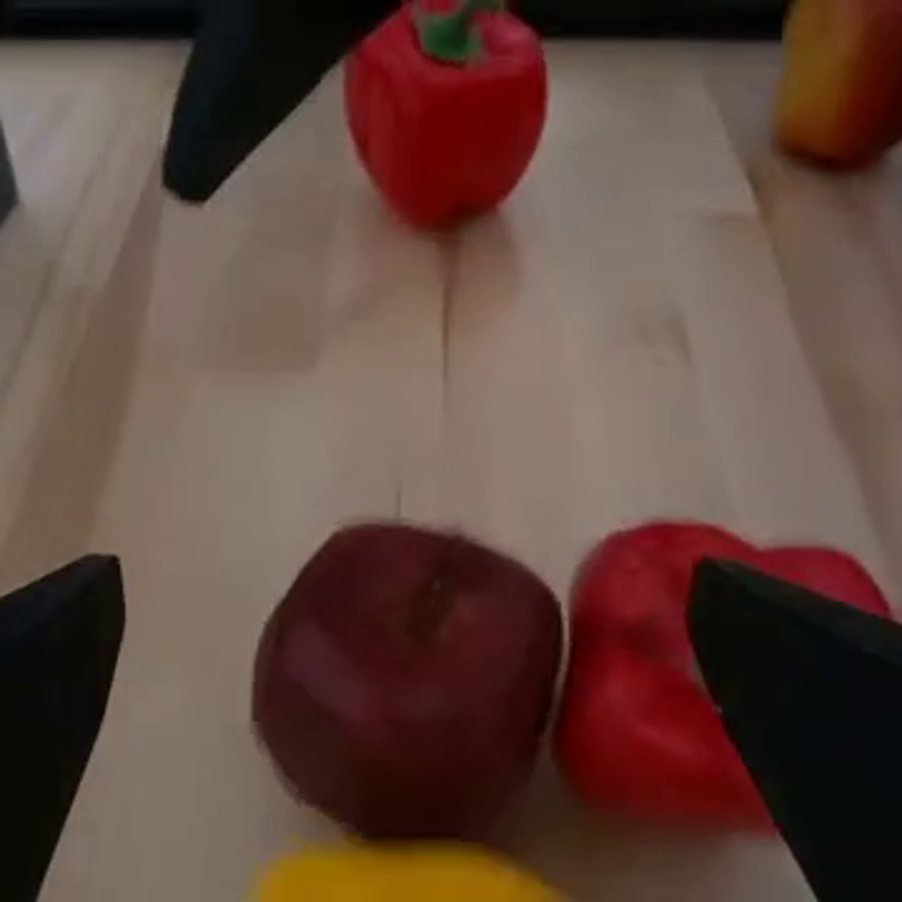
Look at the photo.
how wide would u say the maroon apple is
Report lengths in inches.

It's about 2.3 inches across.

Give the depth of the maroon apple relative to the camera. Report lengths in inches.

Estimated at 6.0 inches.

